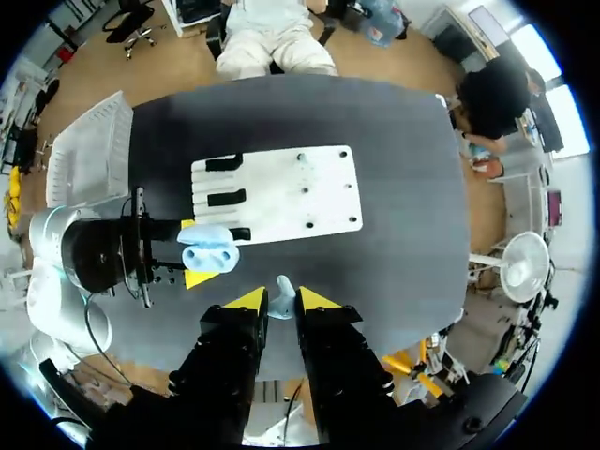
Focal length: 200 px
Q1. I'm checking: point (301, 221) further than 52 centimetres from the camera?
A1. no

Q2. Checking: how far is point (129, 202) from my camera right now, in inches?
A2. 12.6 inches

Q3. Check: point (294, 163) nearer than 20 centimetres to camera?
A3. no

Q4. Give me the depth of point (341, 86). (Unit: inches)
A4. 14.0 inches

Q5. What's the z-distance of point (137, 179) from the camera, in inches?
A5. 12.7 inches

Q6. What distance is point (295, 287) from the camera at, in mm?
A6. 344 millimetres

